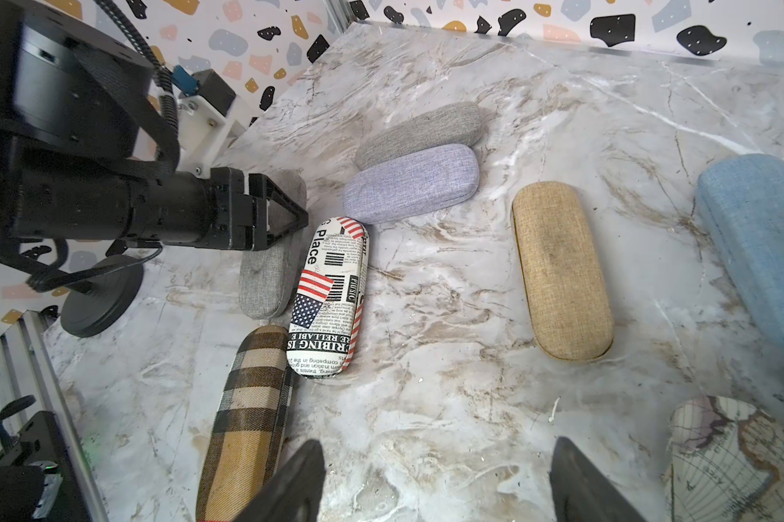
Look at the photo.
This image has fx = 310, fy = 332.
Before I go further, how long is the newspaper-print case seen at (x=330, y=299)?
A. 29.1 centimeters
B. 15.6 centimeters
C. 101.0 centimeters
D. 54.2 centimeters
B
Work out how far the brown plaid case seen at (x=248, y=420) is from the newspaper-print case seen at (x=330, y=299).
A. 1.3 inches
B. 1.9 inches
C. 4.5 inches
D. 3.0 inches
C
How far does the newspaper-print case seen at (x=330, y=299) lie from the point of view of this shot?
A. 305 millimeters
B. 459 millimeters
A
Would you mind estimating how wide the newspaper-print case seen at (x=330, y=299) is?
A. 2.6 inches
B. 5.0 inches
A
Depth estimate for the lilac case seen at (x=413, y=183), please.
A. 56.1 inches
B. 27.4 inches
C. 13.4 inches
C
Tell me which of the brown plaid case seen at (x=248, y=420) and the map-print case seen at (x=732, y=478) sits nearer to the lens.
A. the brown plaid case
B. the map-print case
B
